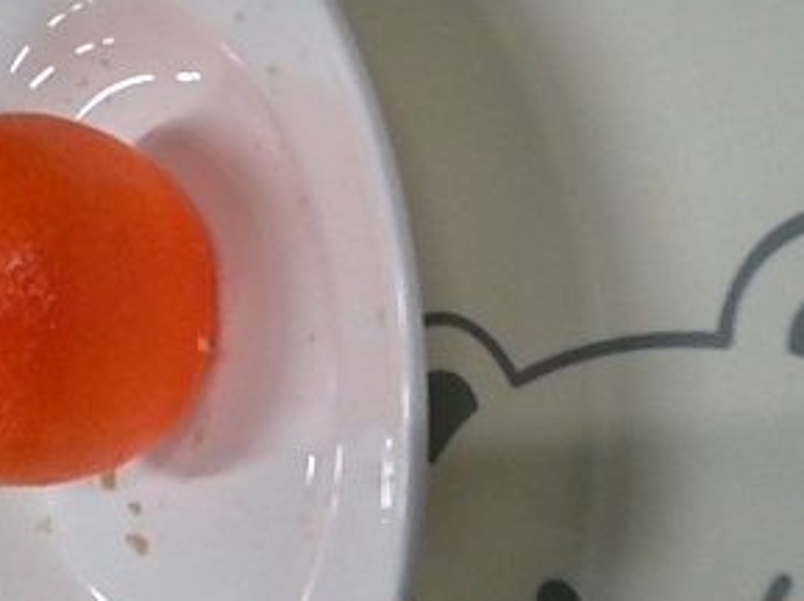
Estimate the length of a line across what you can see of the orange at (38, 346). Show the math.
Real size ~ 7.1 cm
Opposite edges: (38, 115), (38, 485)
Size in the image = 485 - 115 = 370 px
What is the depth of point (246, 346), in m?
0.22
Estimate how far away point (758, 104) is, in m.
0.14
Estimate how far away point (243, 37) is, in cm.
18.7
